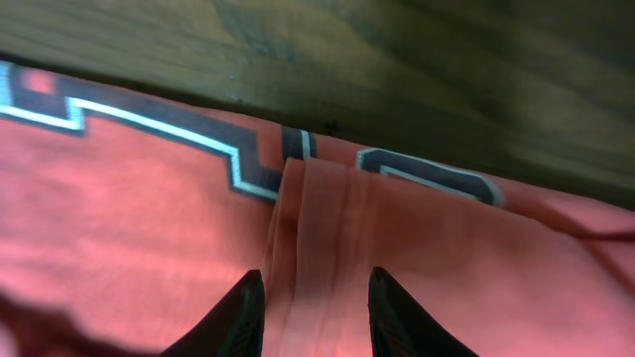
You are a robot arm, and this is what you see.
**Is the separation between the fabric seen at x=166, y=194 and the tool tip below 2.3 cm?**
no

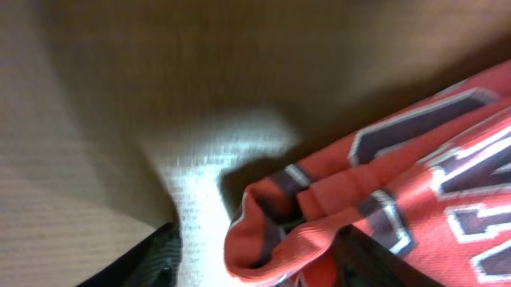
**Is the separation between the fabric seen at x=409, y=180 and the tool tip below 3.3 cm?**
no

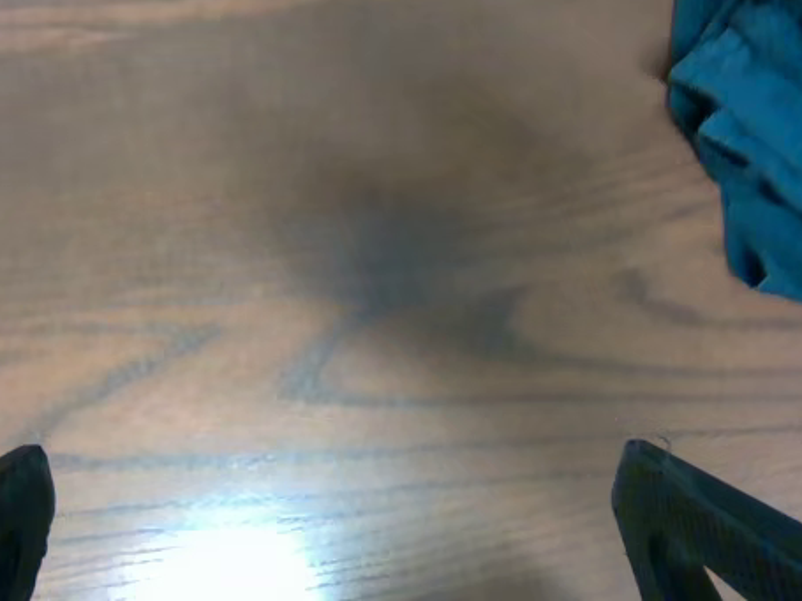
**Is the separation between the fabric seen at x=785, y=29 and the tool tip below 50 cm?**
yes

